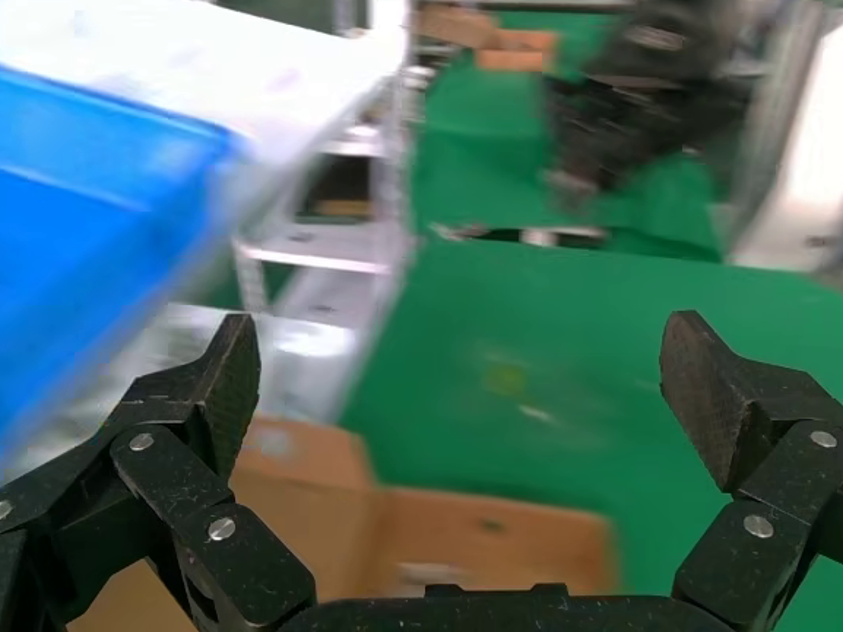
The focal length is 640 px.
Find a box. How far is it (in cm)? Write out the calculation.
Pixel: (479, 543)
Endpoints: (376, 542), (611, 542)
Size in the image = 611 - 376 = 235 px
Physical size ≈ 18.2 cm
Distance from the camera = focal length · physical size / size in the image = 640 · 18.2 / 235 = 49.6 cm
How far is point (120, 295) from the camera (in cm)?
29.6
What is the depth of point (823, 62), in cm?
153.3
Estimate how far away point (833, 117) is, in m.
1.60
